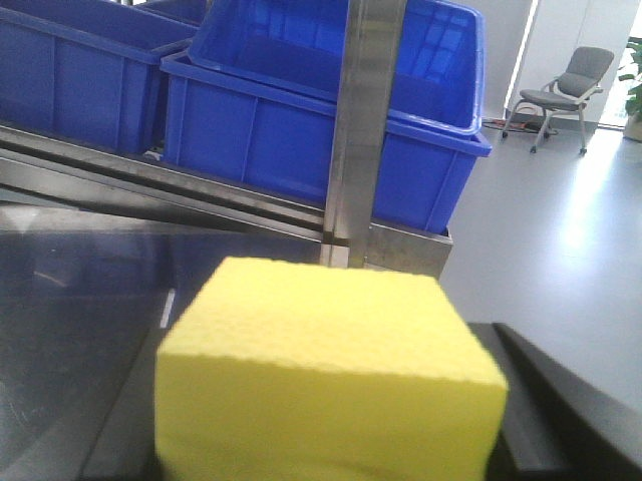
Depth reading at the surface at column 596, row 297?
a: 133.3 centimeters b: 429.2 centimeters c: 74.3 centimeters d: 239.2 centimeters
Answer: d
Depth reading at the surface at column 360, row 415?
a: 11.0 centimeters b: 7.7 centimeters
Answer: b
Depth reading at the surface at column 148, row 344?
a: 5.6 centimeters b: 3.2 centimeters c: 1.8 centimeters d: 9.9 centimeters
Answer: d
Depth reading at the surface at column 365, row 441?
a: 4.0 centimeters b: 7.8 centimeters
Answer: b
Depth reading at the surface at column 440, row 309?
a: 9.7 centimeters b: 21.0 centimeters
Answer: a
